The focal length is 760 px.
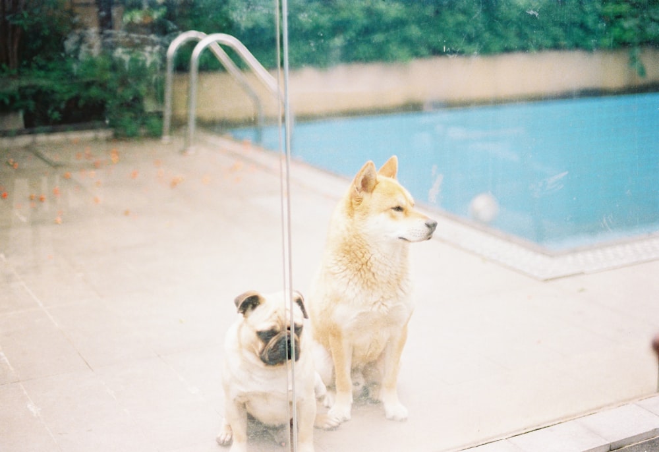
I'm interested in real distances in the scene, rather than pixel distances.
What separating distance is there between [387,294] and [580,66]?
5.79 ft

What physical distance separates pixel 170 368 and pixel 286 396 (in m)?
0.63

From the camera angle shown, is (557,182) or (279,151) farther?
(557,182)

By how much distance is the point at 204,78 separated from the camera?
340 cm

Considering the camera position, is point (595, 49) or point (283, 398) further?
point (595, 49)

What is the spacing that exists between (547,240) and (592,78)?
3.05 feet

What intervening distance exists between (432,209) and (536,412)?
1264mm

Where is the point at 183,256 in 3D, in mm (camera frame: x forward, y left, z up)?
(3727, 717, -151)

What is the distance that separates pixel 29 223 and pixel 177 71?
91cm

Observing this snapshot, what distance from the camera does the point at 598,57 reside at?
4.19 metres

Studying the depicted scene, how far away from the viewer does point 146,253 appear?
3.63m

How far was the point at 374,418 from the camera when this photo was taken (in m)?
3.58

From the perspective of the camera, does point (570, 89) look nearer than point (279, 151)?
No

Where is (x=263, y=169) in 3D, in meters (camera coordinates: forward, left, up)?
(3.51, 0.30, 0.26)

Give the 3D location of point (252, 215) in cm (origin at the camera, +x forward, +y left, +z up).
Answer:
(373, 38, 5)

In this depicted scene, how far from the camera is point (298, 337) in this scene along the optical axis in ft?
10.4

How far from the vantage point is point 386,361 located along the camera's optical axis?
356 cm

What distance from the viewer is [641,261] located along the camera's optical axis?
4.57 metres

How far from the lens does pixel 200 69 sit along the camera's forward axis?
11.1ft

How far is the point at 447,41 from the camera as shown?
12.4 ft

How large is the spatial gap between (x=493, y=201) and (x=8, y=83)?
2.42 m
